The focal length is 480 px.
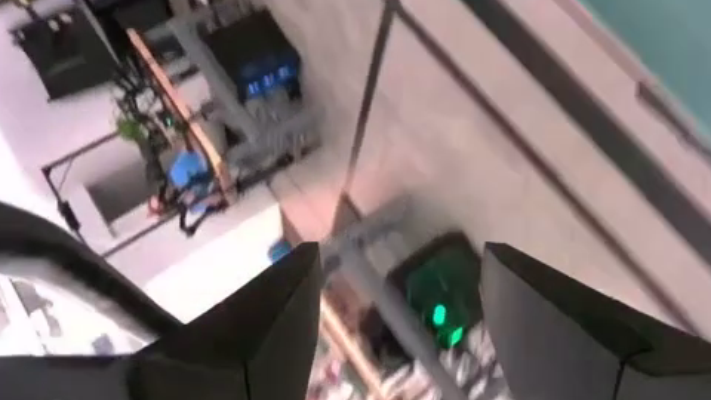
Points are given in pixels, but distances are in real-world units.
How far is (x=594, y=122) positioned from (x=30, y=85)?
4.35 meters

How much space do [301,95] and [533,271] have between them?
11.377ft

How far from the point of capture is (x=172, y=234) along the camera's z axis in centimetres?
416.0

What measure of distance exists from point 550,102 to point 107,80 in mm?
3234

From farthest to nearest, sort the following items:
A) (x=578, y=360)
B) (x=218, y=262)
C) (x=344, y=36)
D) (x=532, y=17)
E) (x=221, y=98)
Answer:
1. (x=218, y=262)
2. (x=221, y=98)
3. (x=344, y=36)
4. (x=532, y=17)
5. (x=578, y=360)

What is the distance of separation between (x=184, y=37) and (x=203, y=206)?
124.5 cm

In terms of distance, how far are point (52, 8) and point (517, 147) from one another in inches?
137.25

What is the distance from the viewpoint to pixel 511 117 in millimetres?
1788

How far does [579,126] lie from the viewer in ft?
5.07

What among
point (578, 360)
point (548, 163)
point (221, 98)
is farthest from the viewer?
point (221, 98)

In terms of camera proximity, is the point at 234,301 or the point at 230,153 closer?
the point at 234,301

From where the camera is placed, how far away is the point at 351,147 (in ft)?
10.47

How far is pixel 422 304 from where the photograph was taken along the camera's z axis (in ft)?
8.41

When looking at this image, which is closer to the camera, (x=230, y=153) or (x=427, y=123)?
(x=427, y=123)

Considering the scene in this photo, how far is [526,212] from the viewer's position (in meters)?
2.05

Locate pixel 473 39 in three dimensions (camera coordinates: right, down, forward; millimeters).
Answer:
(429, -587, 1720)

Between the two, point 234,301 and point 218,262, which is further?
point 218,262

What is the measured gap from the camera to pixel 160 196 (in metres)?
3.48

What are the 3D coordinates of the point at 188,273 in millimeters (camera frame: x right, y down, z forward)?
(-1520, 665, 4408)

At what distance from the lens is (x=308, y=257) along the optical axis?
94 mm

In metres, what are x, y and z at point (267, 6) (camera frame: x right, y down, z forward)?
(-0.574, -1.260, 3.069)

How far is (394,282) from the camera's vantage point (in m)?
2.60

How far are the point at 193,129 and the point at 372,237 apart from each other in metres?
1.32
